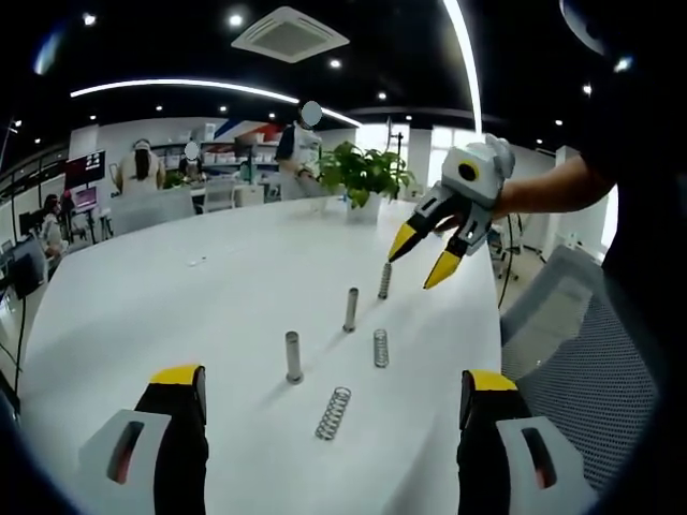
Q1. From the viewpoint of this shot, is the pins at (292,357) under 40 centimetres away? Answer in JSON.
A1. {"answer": true}

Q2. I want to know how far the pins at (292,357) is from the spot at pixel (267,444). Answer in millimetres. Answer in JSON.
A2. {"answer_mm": 82}

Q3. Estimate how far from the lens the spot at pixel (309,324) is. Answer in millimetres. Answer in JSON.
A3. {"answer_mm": 285}

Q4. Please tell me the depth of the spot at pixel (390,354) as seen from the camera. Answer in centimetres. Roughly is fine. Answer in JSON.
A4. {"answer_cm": 24}

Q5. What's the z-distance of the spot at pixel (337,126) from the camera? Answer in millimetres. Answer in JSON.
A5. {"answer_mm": 5287}

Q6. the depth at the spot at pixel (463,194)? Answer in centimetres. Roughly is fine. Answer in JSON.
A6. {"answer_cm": 24}

